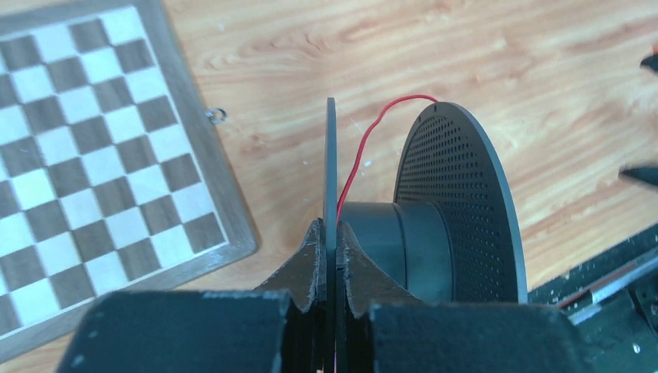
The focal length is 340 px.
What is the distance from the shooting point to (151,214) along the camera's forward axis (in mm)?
307

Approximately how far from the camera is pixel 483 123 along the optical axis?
411mm

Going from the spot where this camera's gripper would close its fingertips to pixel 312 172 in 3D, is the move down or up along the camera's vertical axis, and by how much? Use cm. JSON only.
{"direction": "up", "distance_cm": 3.5}

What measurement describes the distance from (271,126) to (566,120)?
0.38 metres

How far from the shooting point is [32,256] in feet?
0.94

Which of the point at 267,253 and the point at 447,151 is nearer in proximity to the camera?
the point at 447,151

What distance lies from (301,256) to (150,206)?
10.23 inches

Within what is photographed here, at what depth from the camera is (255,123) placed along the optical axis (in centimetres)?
35.9

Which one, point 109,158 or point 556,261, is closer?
point 109,158

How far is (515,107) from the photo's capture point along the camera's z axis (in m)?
0.42

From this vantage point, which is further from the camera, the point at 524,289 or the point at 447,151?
the point at 447,151

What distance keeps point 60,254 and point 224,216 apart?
14.1 cm

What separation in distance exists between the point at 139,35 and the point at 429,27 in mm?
324

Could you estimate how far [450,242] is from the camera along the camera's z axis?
0.529 feet

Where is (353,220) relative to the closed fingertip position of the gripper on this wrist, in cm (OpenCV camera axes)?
(1.1, -0.2, 2.2)

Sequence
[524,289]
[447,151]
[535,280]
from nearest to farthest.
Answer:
[524,289] < [447,151] < [535,280]

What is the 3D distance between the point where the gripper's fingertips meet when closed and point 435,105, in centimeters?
9.3

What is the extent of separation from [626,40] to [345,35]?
0.41 meters

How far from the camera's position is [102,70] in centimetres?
31.4

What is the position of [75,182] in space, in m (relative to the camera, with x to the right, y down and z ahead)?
(-0.233, -0.007, 0.298)

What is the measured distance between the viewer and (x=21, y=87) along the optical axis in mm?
299

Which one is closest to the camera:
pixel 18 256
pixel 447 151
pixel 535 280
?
pixel 447 151

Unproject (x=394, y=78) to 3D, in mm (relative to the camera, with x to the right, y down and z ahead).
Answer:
(70, -131, 396)

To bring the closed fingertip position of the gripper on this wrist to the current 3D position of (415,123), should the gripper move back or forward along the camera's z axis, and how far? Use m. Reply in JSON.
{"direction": "forward", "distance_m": 0.065}

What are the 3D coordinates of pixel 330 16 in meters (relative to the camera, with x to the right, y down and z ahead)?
(-0.006, -0.202, 0.390)

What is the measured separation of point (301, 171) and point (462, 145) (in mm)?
229

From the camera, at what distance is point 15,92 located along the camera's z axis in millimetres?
298
